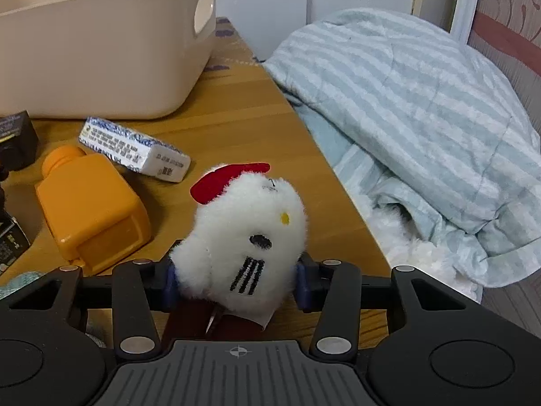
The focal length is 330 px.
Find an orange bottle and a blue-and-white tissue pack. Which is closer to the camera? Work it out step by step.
Orange bottle: at (92, 206), depth ~ 16.0 cm
Blue-and-white tissue pack: at (137, 148), depth ~ 18.8 cm
Comparison: 16.0 < 18.8
Closer: orange bottle
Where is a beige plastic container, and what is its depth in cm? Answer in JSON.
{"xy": [83, 46], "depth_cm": 21.6}
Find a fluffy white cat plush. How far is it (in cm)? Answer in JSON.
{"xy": [248, 232], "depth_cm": 11.4}
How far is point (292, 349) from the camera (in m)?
0.057
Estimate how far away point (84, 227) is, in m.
0.151
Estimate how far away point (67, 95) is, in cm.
25.5
